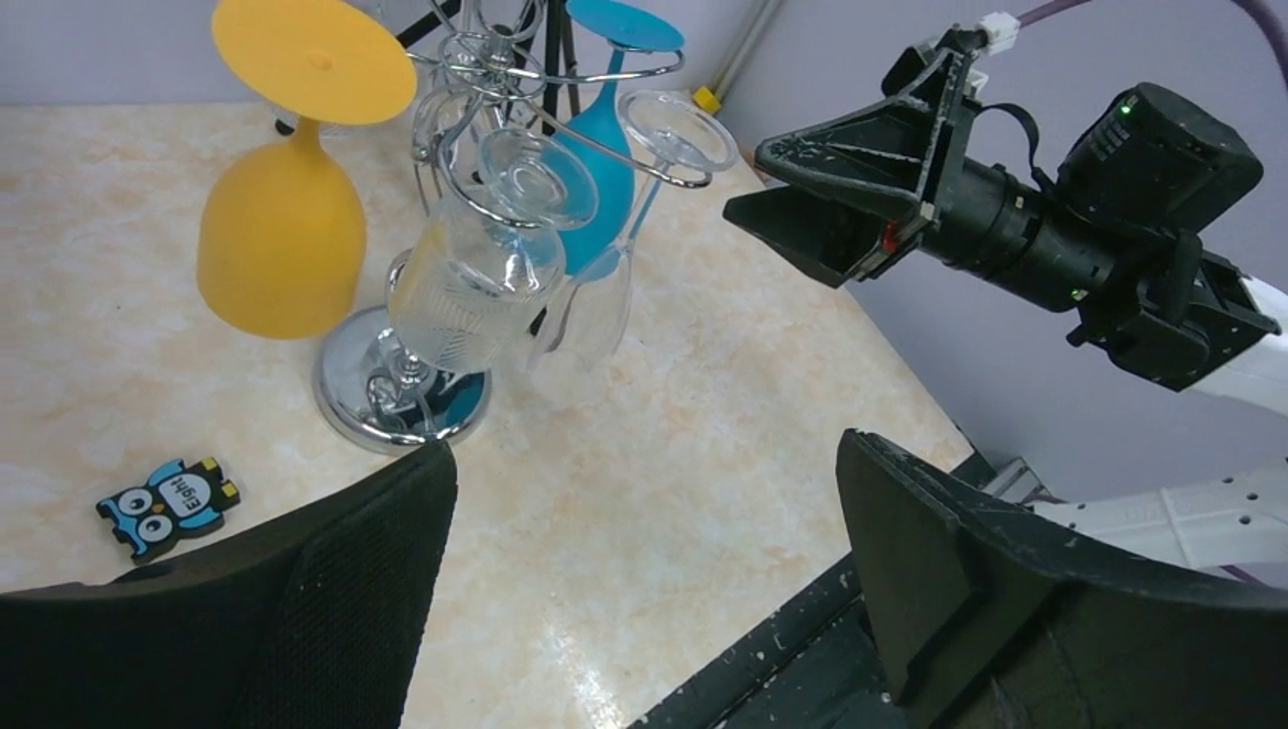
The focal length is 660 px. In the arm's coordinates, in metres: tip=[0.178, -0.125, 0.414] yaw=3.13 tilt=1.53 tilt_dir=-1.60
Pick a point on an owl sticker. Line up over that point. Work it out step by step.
Owl sticker: pixel (163, 512)
Spot straight below the gripper: (422, 726)
Gap right in the picture ≈ -0.195 m
Gap up in the picture ≈ 0.110 m
Picture right, in the arm's axes = (cos(yaw), sin(yaw)) = (cos(3.13), sin(3.13)) = (-1.000, 0.012)
Picture up, in the arm's axes = (-sin(yaw), cos(yaw)) = (-0.012, -1.000)
Move = gap right * picture right + gap up * picture up = -0.195 * (-1.000, 0.012) + 0.110 * (-0.012, -1.000) = (0.194, -0.112) m
Goal = tip + move = (0.178, -0.125) + (0.194, -0.112) = (0.372, -0.237) m
Length of the move = sqrt(0.194^2 + (-0.112)^2) = 0.224 m
Lined up before moving (within 0.02 m)? 0.224 >= 0.02, so no
